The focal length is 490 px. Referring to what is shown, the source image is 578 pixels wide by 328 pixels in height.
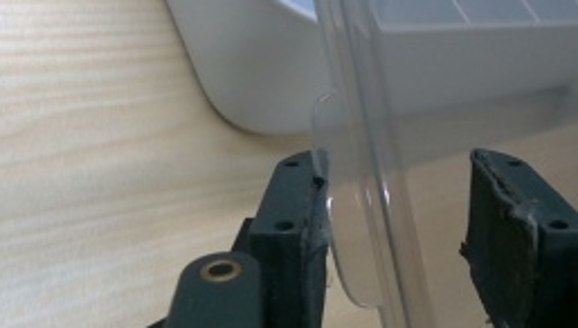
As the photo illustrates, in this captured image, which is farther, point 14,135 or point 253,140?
point 253,140

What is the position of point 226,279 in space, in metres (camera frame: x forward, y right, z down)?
(0.070, -0.008, 0.016)

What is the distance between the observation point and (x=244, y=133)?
0.730ft

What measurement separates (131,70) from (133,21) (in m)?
0.03

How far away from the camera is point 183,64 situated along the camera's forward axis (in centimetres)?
23.0

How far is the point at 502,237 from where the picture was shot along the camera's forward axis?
81 millimetres

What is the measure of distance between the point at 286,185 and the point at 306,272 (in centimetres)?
2.0

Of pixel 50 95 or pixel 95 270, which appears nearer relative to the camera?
pixel 95 270

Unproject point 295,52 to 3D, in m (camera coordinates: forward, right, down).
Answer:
(0.176, 0.003, -0.040)

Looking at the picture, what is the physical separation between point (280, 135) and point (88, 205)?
0.275 feet

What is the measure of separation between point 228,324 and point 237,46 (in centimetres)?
14.0

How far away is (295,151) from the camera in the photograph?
228 millimetres

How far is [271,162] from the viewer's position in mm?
220

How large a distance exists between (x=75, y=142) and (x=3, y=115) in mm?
25

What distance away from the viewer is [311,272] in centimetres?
8.1

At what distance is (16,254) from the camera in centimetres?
16.8

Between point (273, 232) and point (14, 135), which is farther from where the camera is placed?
point (14, 135)

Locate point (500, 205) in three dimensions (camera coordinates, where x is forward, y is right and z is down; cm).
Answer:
(8.2, 3.7, 0.7)

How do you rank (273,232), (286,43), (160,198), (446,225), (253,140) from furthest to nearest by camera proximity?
1. (253,140)
2. (160,198)
3. (286,43)
4. (446,225)
5. (273,232)

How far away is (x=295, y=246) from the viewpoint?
2.92 inches

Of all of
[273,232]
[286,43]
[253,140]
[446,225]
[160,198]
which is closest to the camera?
[273,232]

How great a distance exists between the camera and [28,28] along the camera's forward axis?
0.21 metres

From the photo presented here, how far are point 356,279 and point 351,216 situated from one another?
0.01 m
